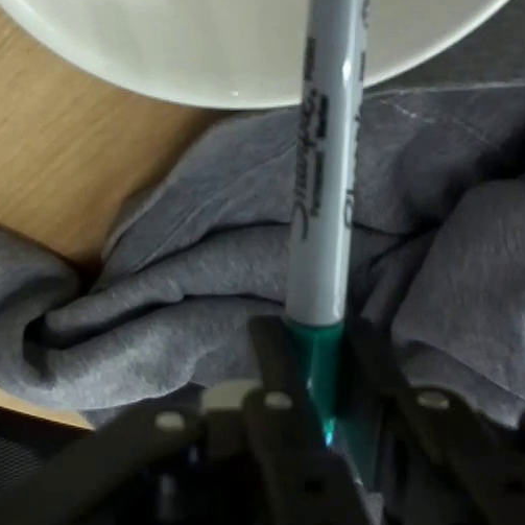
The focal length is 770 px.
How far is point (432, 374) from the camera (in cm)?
30.0
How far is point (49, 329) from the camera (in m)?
0.362
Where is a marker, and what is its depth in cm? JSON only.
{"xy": [309, 253], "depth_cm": 15.3}
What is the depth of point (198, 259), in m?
0.347
